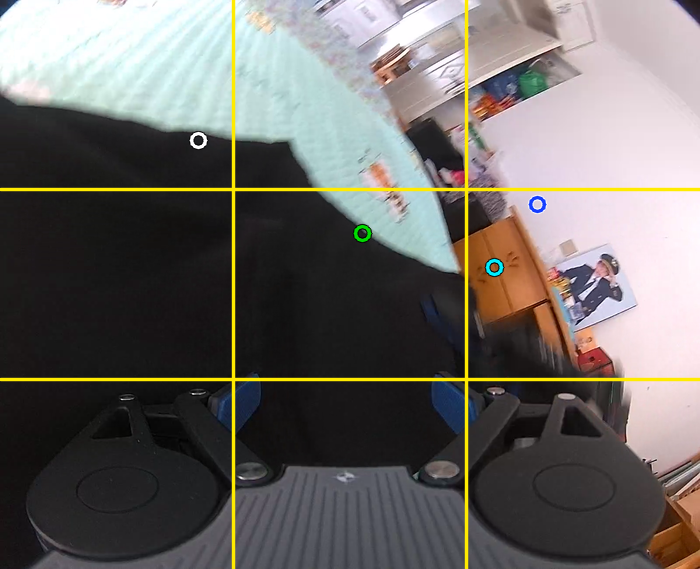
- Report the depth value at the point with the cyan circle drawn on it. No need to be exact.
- Roughly 122 cm
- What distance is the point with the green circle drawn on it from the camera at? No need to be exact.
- Roughly 34 cm
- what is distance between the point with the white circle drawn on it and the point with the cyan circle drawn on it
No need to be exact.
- Roughly 125 cm
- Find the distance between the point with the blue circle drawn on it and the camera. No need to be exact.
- Roughly 164 cm
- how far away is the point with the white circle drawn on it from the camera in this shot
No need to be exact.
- Roughly 19 cm
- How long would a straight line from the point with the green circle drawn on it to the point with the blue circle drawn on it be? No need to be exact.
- Roughly 179 cm
